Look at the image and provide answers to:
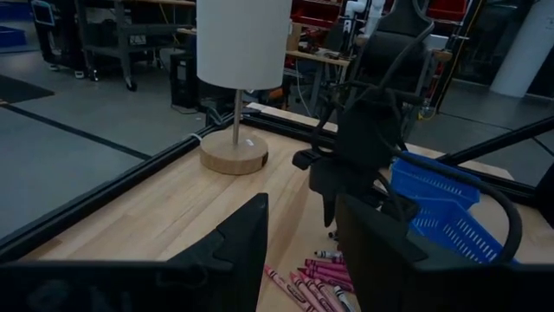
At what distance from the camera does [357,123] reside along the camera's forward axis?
27.7 cm

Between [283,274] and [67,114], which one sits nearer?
[283,274]

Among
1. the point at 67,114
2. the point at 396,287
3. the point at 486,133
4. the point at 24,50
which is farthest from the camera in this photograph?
the point at 24,50

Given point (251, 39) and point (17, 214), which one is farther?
point (17, 214)

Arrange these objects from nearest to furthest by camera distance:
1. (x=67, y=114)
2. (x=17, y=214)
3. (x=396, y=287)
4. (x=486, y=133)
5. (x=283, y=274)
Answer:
1. (x=396, y=287)
2. (x=283, y=274)
3. (x=17, y=214)
4. (x=67, y=114)
5. (x=486, y=133)

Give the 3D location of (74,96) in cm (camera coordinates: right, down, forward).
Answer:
(-215.7, -64.9, 292.1)

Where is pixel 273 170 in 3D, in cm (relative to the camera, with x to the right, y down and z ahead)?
(-1.0, 2.5, 58.2)

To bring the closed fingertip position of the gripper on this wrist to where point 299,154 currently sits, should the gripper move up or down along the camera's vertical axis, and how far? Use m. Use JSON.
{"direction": "up", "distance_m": 0.025}

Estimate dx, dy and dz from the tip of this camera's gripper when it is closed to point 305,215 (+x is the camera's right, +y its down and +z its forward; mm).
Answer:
(34, 76, 359)

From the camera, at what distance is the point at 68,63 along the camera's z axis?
3.455 meters

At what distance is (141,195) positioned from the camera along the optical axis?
45.2 cm

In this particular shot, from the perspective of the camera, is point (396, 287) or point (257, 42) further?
point (257, 42)

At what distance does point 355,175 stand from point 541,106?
630.5 cm

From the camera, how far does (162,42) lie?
12.096 ft

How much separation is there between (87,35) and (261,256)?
4.161m

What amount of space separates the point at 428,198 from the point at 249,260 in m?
0.464

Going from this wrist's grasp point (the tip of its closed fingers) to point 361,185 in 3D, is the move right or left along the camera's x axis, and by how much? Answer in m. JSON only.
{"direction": "right", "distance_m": 0.085}

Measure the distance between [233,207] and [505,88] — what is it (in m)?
5.701

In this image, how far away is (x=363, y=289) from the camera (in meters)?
0.081

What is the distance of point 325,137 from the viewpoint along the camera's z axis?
723mm

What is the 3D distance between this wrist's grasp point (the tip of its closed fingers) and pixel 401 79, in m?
0.264

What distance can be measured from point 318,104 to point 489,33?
11.027 ft

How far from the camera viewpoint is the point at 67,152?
2007 millimetres

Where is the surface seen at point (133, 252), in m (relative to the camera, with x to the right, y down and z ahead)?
(-0.184, 0.120, 0.354)

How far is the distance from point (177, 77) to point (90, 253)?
2938mm

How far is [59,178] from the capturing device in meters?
1.753

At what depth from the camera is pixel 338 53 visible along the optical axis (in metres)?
2.881
